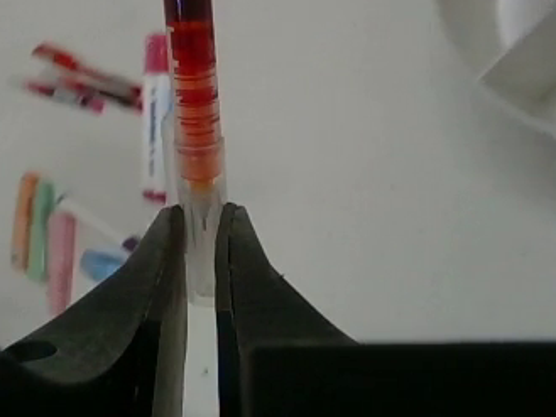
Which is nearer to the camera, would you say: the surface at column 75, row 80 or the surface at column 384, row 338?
the surface at column 384, row 338
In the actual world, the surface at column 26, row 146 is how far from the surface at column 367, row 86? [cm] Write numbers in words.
thirty-five centimetres
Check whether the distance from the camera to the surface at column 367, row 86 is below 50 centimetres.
yes
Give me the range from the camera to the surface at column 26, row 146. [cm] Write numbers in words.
fifty-nine centimetres
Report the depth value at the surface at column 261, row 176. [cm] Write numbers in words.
forty-three centimetres
